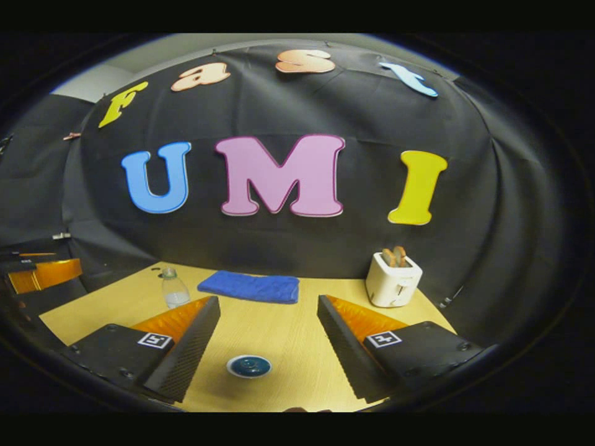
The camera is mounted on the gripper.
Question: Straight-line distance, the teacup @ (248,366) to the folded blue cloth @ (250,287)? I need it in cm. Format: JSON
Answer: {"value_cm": 40}

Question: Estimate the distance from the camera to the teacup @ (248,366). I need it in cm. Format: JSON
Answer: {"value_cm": 31}

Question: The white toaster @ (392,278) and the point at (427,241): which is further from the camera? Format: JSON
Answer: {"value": "point at (427,241)"}

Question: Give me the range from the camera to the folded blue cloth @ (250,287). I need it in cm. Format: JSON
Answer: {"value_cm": 69}

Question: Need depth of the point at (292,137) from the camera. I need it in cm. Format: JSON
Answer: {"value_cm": 57}

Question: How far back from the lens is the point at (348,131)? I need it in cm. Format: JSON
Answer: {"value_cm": 55}

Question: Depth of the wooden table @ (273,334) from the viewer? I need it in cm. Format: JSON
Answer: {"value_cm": 45}

